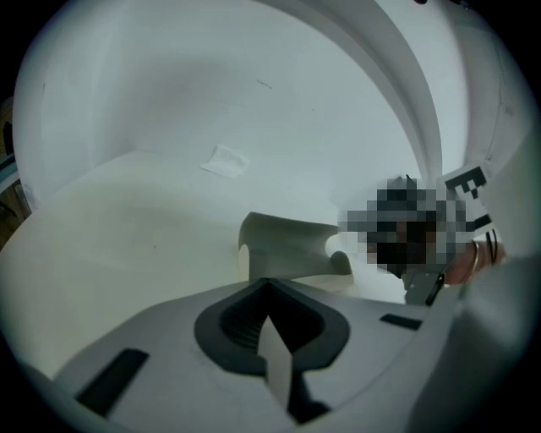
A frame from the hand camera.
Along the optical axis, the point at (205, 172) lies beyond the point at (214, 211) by one hundred six millimetres.
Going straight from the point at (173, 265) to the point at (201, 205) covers one hundred seventeen millimetres.
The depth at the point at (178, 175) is two hundred fifty millimetres.
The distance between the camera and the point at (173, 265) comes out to one hundred twelve millimetres.
